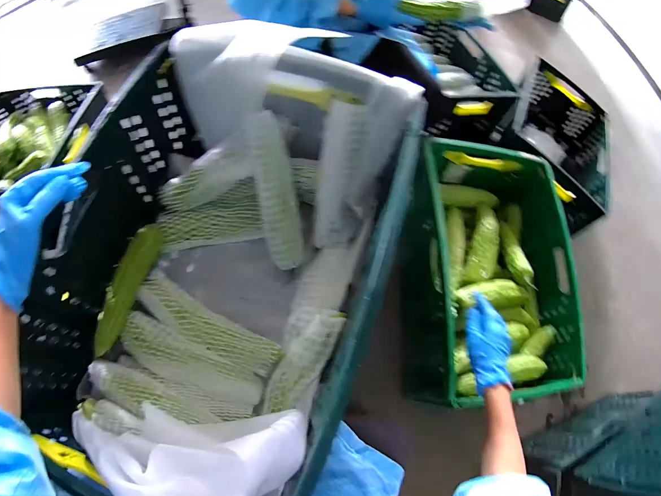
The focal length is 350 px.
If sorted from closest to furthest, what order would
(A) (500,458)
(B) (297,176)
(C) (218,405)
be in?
(A) (500,458) → (C) (218,405) → (B) (297,176)

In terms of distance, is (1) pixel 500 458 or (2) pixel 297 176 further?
(2) pixel 297 176

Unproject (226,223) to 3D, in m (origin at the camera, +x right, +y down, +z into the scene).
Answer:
(-0.183, -0.044, 0.598)

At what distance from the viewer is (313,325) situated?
0.503m

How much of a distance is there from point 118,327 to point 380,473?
0.459m

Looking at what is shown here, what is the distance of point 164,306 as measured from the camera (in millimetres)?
525

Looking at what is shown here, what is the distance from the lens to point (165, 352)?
19.30 inches

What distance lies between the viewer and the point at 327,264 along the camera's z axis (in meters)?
0.595

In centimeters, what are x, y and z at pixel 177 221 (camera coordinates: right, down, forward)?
(-26.8, -4.9, 57.0)

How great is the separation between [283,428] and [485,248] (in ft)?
2.159

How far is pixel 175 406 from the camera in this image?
44.4cm

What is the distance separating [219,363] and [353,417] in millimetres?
597

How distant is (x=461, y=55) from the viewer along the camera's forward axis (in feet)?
3.638

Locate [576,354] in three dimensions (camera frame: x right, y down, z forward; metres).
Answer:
(0.618, 0.242, 0.669)

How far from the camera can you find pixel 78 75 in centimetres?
118.6

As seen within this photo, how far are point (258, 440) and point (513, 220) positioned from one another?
2.955ft

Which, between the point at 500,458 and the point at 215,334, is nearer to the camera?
the point at 500,458

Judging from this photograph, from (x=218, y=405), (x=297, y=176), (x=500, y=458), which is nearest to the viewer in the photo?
(x=500, y=458)

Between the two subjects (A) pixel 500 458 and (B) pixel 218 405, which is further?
(B) pixel 218 405

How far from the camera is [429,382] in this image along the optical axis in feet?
2.394

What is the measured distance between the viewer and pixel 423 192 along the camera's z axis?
2.796ft

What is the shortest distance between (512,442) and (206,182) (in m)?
0.640

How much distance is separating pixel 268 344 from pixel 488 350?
35.4 centimetres
